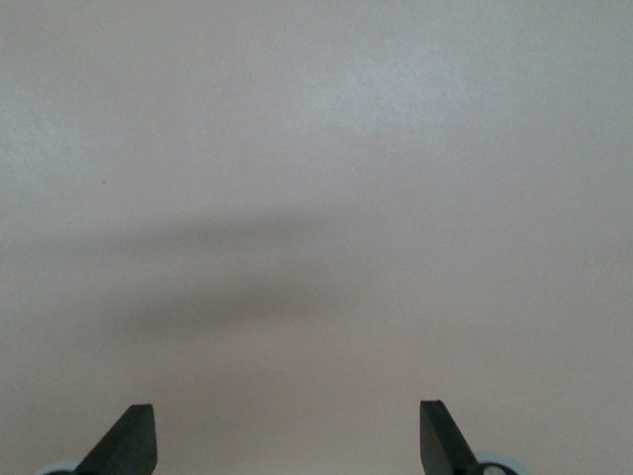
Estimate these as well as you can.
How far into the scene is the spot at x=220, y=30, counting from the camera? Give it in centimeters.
Approximately 51.6 centimeters.
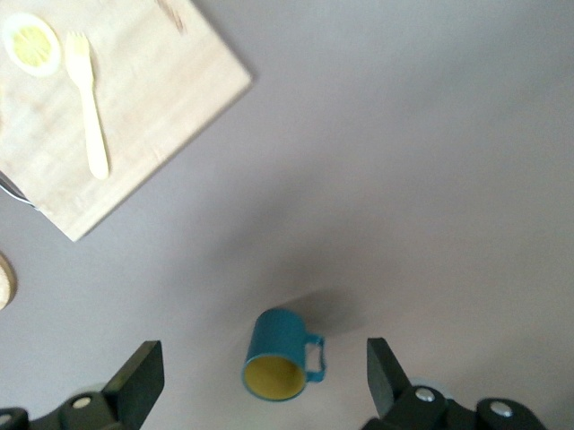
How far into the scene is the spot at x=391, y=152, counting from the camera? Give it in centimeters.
Approximately 41.5 centimeters.
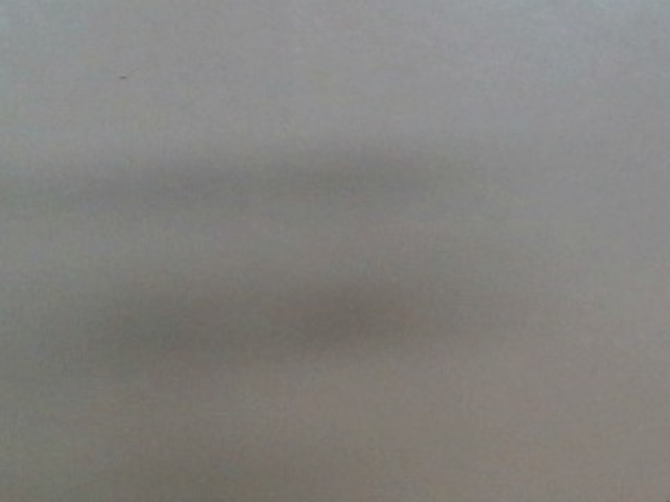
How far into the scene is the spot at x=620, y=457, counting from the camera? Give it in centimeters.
Approximately 58.0 centimeters.
